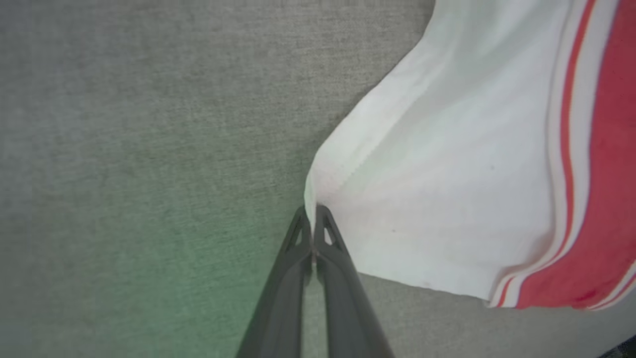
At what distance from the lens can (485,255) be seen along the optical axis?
116 mm

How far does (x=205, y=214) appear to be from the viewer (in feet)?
0.317

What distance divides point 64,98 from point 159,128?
36 mm

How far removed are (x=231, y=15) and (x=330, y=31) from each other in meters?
0.040

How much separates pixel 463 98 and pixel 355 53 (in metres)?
0.050

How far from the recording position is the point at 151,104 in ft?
0.297

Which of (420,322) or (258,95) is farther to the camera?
(420,322)

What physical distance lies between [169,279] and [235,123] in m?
0.069

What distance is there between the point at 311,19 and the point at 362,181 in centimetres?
7.0

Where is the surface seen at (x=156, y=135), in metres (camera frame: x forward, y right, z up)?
(0.091, -0.061, 0.014)

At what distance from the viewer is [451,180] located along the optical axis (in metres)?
0.106

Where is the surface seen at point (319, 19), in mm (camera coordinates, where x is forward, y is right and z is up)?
(100, 1, 63)

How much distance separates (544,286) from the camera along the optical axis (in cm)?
12.8

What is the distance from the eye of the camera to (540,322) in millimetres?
138

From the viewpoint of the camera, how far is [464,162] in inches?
4.19

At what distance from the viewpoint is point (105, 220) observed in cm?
9.0

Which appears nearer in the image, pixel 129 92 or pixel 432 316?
pixel 129 92

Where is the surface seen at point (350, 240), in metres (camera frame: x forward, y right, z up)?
(0.103, 0.014, -0.029)

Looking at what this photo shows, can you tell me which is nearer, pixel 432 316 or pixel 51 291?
pixel 51 291

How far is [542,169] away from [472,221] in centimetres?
4.6

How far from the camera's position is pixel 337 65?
0.101 meters
